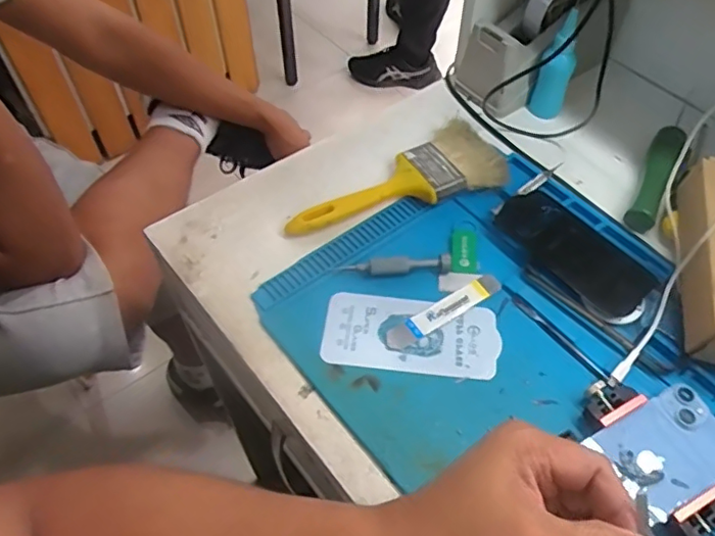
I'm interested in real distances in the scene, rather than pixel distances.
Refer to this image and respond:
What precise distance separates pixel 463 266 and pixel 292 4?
1.379 meters

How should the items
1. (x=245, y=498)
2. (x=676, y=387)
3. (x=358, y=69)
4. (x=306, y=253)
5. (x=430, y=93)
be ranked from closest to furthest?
(x=245, y=498) < (x=676, y=387) < (x=306, y=253) < (x=430, y=93) < (x=358, y=69)

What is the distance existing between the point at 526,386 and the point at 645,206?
233mm

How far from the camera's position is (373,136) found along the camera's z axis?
648 millimetres

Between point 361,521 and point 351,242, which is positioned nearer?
point 361,521

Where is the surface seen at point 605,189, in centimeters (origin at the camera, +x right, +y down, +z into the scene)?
(26.1, -8.3, 59.8)

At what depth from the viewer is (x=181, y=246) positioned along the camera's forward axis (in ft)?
1.825

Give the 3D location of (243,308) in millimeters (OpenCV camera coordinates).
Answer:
(-98, 35, 513)

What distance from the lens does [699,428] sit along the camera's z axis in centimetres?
41.7

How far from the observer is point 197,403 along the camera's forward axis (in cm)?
121.4

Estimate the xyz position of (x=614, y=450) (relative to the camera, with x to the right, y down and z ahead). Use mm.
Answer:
(184, 131, 407)

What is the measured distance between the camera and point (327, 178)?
0.619m

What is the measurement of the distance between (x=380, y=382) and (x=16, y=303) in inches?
15.53

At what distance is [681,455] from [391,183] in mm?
342

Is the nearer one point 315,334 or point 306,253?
point 315,334

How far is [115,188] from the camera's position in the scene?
735mm

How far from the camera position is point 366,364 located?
47.8 cm

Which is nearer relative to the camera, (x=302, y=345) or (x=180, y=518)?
(x=180, y=518)

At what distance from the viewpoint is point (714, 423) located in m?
0.419

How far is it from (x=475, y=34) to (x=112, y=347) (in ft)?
1.675

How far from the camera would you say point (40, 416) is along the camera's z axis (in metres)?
1.304

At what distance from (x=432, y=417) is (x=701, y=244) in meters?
0.262

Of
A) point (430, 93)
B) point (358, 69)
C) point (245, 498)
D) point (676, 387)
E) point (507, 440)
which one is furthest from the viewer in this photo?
point (358, 69)
